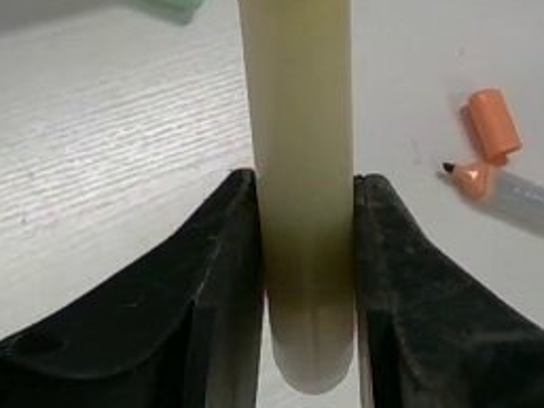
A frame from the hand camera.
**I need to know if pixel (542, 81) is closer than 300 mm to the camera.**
No.

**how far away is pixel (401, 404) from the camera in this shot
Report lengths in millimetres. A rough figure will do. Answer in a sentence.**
I'd say 34 mm.

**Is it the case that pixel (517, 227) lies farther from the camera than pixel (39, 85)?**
Yes.

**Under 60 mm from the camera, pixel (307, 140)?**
No.

